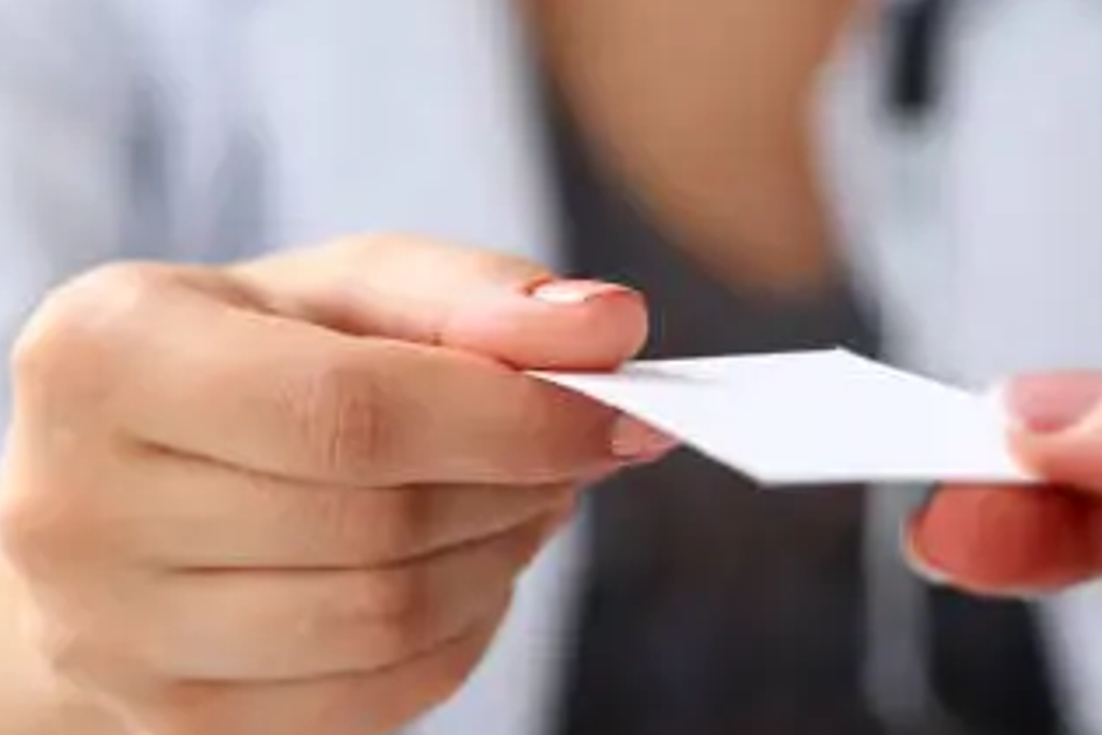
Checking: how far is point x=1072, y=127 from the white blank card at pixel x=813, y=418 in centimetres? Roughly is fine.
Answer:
27
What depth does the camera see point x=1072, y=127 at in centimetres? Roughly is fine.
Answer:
83
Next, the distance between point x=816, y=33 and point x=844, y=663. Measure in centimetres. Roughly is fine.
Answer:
14
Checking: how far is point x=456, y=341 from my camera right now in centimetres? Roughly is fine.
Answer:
58
